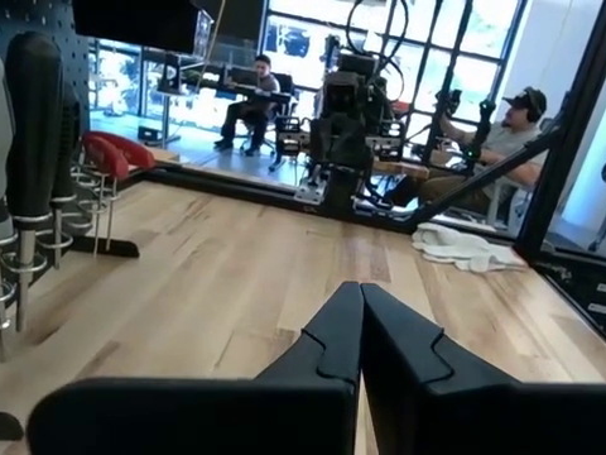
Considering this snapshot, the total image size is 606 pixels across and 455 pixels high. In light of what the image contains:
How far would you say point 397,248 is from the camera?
0.57 metres

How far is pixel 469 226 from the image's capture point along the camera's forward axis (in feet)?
2.22

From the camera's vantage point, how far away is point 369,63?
54.6cm

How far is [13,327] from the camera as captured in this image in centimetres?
31.7

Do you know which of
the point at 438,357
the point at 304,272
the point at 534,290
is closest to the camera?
the point at 438,357

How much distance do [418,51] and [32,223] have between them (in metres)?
3.15

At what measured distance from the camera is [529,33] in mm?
3183

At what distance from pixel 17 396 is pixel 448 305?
1.286 ft

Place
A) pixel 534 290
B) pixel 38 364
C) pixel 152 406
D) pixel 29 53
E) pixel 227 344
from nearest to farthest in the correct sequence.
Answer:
pixel 152 406 → pixel 29 53 → pixel 38 364 → pixel 227 344 → pixel 534 290

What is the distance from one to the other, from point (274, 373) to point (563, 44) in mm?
3948

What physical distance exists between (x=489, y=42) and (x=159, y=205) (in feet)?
11.34

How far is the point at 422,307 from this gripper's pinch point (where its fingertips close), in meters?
0.35

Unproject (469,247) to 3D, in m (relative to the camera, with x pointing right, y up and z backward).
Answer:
(0.257, -0.030, -0.618)

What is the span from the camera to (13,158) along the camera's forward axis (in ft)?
0.80

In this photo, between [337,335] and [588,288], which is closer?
[337,335]

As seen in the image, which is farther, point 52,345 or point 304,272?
point 304,272

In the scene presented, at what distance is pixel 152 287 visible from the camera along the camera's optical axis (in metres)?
0.39

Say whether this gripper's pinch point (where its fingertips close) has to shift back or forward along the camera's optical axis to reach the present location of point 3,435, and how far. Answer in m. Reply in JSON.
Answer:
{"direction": "forward", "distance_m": 0.130}

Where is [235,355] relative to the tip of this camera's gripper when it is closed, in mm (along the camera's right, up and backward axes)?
(-69, -82, -219)

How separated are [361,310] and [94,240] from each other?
1.431ft

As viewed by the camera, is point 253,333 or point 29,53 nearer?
point 29,53

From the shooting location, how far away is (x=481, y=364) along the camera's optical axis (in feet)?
0.20

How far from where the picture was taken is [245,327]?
36.0 cm

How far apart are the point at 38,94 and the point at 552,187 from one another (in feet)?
2.43

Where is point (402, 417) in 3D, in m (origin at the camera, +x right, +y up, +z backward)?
(0.017, -0.032, -0.067)

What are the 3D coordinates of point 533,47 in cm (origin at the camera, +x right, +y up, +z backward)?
(185.3, 144.6, -318.5)

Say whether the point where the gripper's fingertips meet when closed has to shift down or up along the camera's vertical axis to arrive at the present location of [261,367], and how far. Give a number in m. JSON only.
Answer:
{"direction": "down", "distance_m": 0.089}
